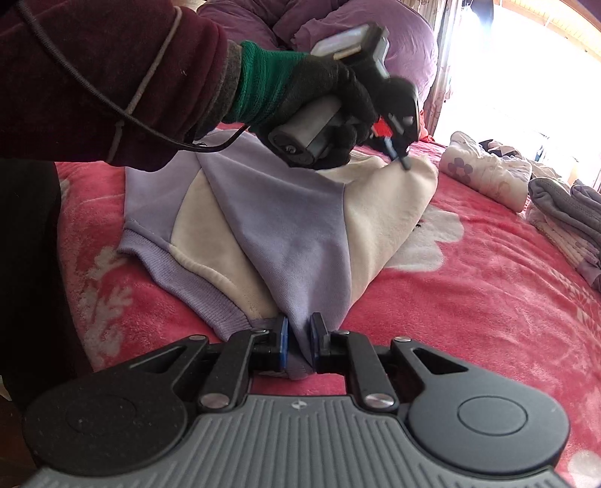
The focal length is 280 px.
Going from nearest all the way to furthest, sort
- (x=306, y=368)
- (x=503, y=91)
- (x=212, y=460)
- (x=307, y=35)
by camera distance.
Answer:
(x=212, y=460) < (x=306, y=368) < (x=307, y=35) < (x=503, y=91)

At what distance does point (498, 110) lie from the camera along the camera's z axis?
2343 millimetres

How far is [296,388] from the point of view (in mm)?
133

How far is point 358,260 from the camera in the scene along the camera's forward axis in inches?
8.22

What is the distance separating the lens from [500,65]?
1.88m

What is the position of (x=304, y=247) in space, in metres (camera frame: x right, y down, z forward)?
(0.005, -0.004, 0.190)

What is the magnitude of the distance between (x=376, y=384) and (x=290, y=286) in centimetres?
10.1

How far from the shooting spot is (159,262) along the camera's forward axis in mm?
180

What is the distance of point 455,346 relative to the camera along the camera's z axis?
0.559ft

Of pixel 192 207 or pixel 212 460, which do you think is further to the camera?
pixel 192 207

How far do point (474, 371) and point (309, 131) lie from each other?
0.585 ft

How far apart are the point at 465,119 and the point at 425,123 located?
1.36 meters

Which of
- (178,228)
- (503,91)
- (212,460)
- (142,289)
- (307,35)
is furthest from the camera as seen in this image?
(503,91)

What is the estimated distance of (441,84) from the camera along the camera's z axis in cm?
169.1

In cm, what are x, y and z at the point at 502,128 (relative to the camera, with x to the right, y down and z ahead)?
(246.4, -149.3, 241.9)

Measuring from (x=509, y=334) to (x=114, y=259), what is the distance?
1.060ft

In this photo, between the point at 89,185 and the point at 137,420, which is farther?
the point at 89,185

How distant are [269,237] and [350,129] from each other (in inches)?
4.31

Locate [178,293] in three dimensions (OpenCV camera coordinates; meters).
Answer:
(-0.075, 0.025, 0.165)

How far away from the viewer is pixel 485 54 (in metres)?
1.86

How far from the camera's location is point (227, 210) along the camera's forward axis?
225mm

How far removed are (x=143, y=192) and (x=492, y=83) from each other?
362.6cm
